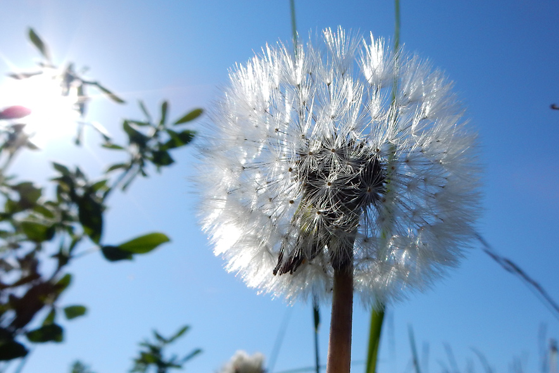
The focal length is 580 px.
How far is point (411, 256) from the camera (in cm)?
25.4
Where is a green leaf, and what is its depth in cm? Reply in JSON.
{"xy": [144, 242], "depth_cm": 17.4}
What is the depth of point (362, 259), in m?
0.240
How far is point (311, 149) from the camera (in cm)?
24.7
